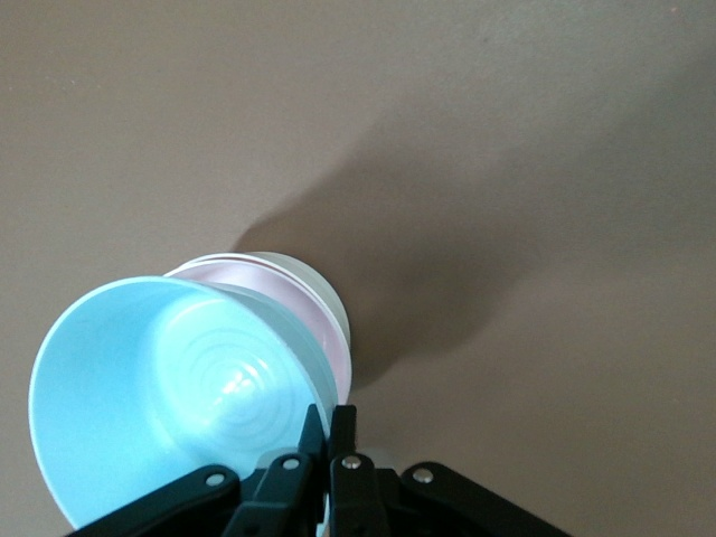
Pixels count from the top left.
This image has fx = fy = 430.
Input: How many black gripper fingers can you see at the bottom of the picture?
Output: There are two black gripper fingers.
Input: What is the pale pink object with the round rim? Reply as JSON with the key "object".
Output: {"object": "bowl"}
Input: What distance is the pink bowl @ (331, 331) from the camera at? Use inches. A rough figure will do. Just the number.
Output: 8
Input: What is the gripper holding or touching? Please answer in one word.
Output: Bowl
Input: how far away is point (199, 361) from the camera in this shot
Use inches. A rough figure will do. Just the number.
Output: 7
Input: In three-dimensional space, how far apart are point (565, 503) and point (357, 257)? Use inches. A rough figure will do. Just the number.
Output: 8
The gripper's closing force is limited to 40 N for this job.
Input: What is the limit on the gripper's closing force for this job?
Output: The closing force is limited to 40 N.
